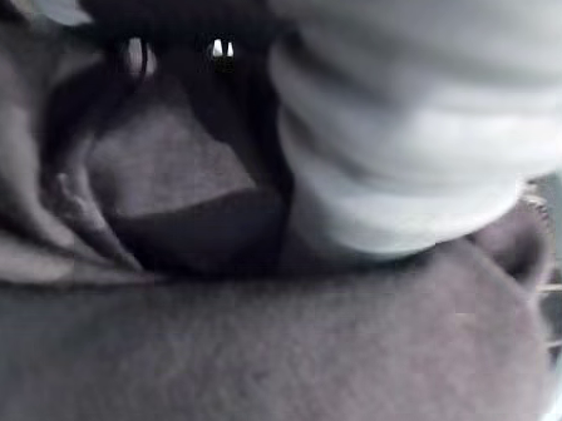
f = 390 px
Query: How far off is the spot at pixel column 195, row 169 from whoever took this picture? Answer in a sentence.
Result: In this image, the depth of the spot at pixel column 195, row 169 is roughly 73 millimeters.
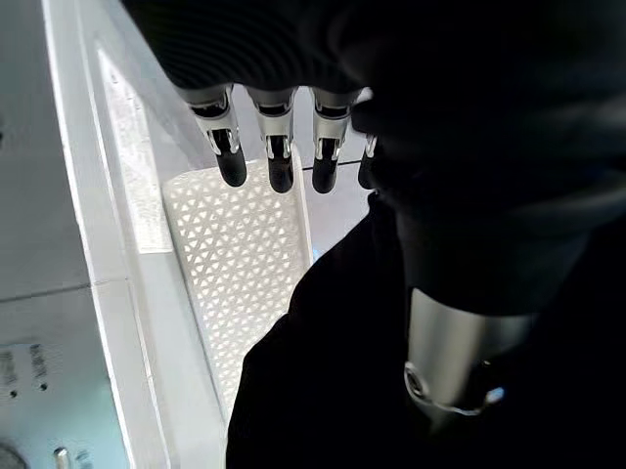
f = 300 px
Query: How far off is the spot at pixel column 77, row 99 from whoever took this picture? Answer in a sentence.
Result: In this image, the depth of the spot at pixel column 77, row 99 is roughly 178 millimeters.
